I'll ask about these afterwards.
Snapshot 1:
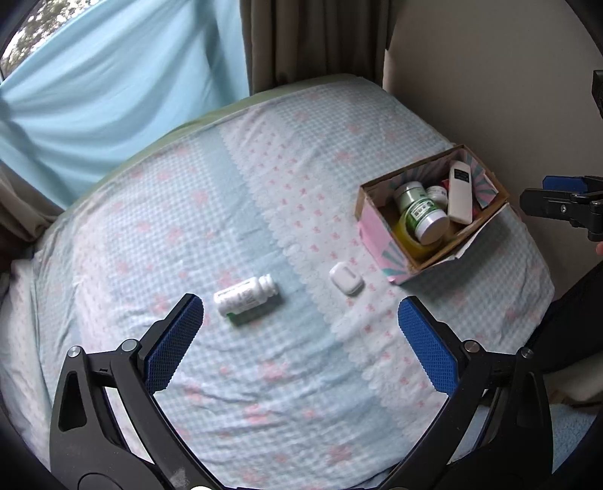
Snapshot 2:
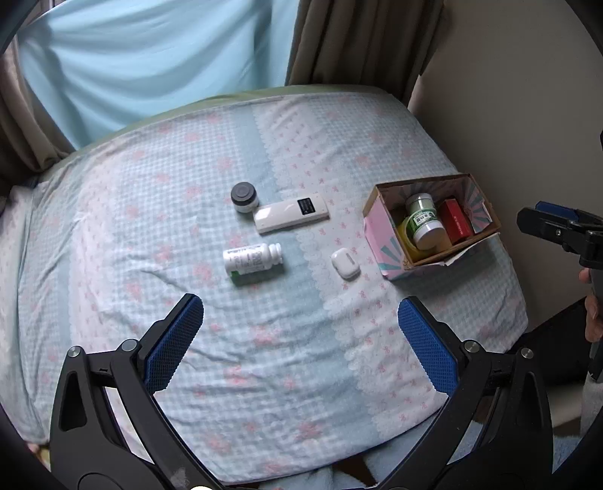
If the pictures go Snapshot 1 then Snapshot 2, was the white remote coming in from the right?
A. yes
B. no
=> A
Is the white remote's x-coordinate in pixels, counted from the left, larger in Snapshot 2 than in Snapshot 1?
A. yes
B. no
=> B
